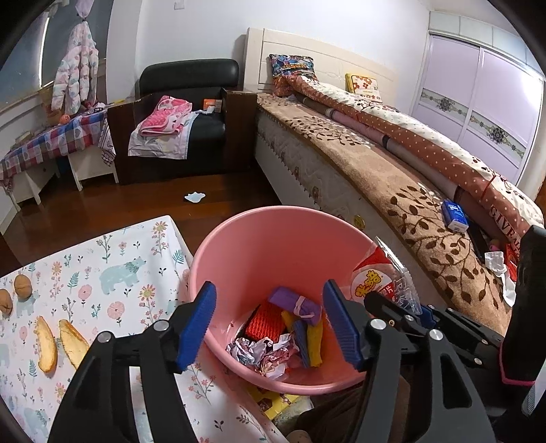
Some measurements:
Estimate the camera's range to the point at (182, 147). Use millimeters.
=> 1053
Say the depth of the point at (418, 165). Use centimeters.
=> 51.7
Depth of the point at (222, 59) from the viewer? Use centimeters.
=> 126.5
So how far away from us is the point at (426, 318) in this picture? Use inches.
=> 4.8
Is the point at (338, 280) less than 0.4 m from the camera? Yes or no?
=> Yes
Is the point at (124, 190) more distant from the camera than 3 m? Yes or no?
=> No
